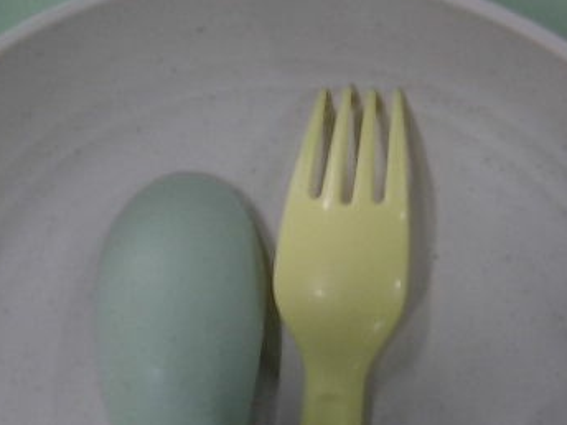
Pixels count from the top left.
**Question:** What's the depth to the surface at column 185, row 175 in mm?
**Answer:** 164

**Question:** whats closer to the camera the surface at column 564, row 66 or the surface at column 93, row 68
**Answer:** surface at column 564, row 66

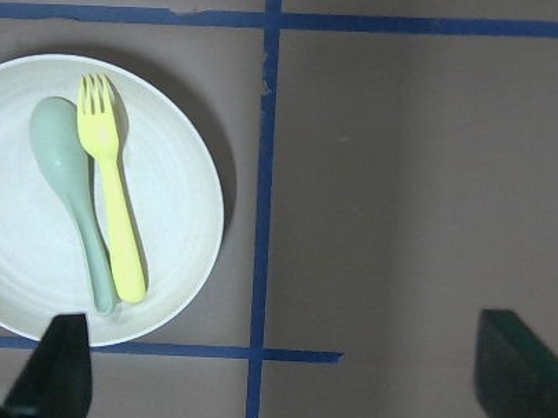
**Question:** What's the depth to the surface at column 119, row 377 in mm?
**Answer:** 484

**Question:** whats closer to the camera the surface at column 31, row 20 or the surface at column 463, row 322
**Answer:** surface at column 31, row 20

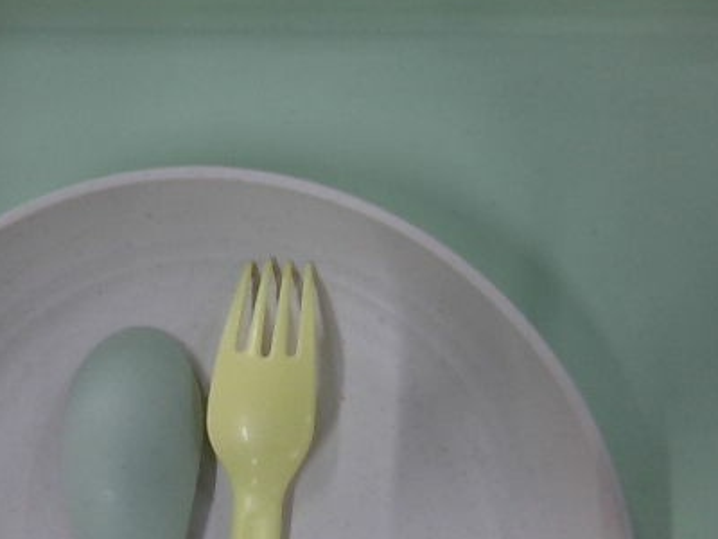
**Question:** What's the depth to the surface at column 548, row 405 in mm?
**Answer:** 188

